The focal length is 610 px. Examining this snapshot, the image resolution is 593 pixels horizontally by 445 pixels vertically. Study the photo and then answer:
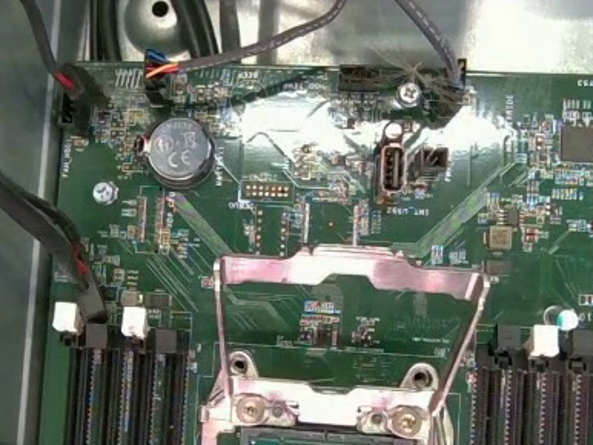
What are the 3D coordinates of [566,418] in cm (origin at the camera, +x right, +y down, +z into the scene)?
(7.8, 5.7, 17.8)

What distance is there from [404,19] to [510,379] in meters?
0.123

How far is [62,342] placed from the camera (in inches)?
6.82

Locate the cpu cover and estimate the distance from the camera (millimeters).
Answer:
(343, 267), 189 millimeters

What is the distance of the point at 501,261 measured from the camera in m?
0.189

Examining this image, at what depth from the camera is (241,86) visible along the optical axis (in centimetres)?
19.8

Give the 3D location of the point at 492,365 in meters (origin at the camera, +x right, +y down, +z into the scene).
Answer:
(0.056, 0.042, 0.178)

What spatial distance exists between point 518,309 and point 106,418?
0.130 metres

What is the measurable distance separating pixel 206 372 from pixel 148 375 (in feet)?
0.059

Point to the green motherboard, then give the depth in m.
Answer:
[552, 210], 0.192 m

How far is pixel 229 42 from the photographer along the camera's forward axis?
0.216 metres

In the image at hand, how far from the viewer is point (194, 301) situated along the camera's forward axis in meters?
0.188

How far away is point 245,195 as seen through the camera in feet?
0.632

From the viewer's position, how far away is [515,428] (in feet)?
0.584

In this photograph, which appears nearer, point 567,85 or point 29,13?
point 29,13

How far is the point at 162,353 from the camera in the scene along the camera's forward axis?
0.565 ft

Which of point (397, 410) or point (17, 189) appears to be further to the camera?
point (397, 410)

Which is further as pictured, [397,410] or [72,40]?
[72,40]

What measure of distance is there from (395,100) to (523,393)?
9.7 cm
